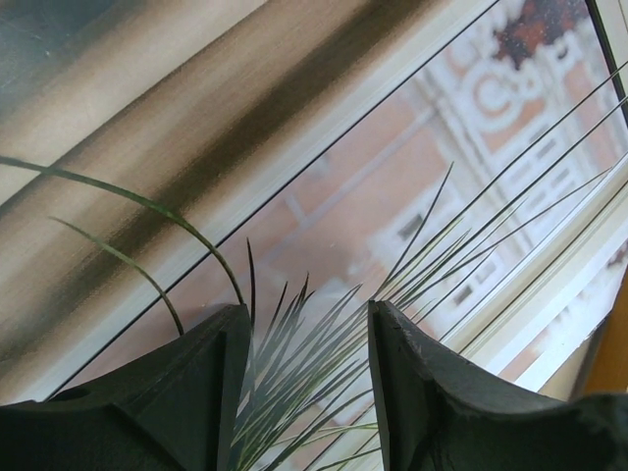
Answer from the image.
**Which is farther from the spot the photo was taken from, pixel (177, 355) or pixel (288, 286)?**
Pixel (288, 286).

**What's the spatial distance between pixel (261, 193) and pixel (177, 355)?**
About 6.6 cm.

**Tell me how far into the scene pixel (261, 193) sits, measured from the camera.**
About 14.4 cm.

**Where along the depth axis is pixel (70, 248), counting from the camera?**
About 12.9 cm.

